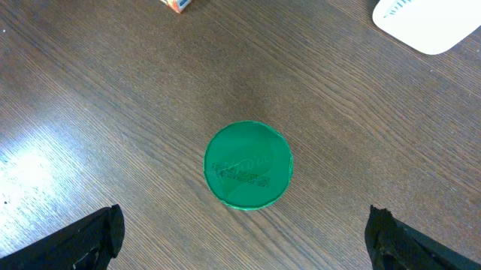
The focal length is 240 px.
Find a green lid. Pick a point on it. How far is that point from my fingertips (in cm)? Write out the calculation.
Where the fingertips would meet: pixel (237, 224), depth ≈ 9.5 cm
Green lid: pixel (248, 157), depth ≈ 17.8 cm
Ahead = object depth − fingertip depth = 17.8 − 9.5 = 8.3 cm
Right of the fingertips ≈ 0.7 cm
Down from the fingertips ≈ -1.8 cm
Straight-line distance = √(ahead² + right² + down²) = √(8.3² + 0.7² + (-1.8)²) = 8.5 cm
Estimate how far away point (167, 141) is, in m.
0.27
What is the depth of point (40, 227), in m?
0.26
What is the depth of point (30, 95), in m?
0.28
